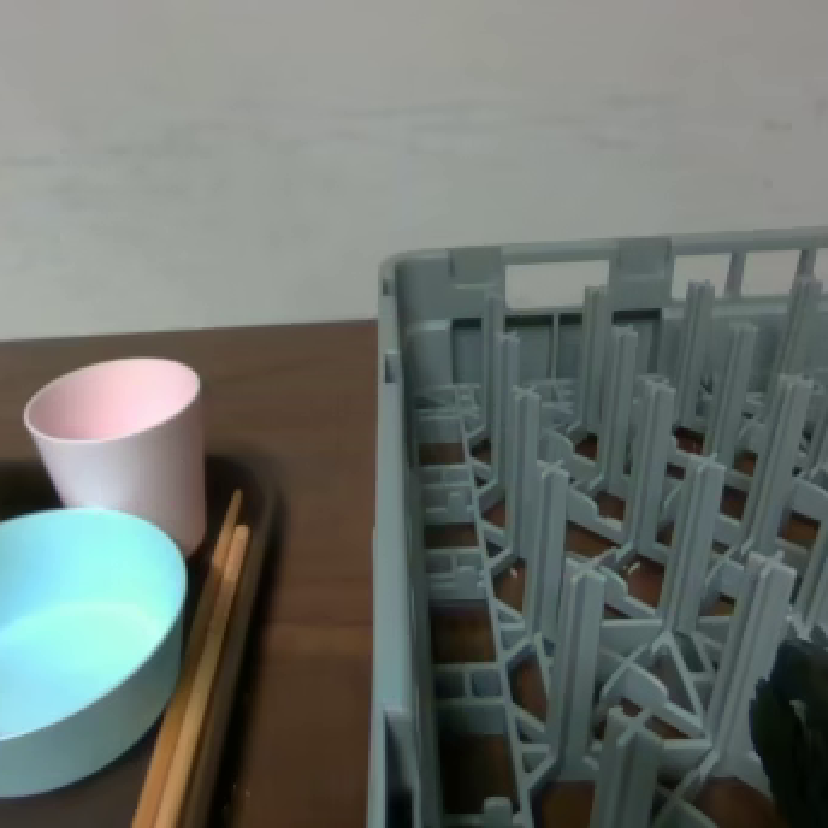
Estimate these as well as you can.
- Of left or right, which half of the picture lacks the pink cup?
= right
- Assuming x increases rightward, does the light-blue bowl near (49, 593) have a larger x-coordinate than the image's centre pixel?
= no
